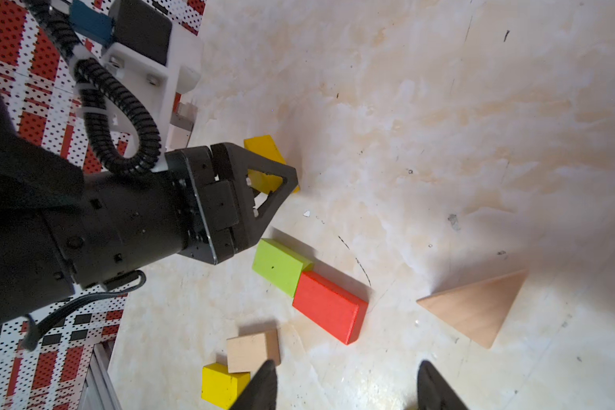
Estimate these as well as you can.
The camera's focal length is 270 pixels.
The tan triangular block @ <475, 307> lies to the gripper's right.
For the fingertips to be even with the tan triangular block @ <475, 307>, the arm must advance 4.1 cm.
